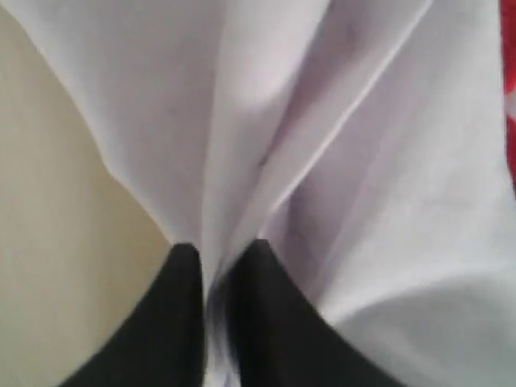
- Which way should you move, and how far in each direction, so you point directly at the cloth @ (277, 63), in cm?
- Right by 1.7 centimeters; up by 4.0 centimeters
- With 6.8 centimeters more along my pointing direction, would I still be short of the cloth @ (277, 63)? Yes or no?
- No
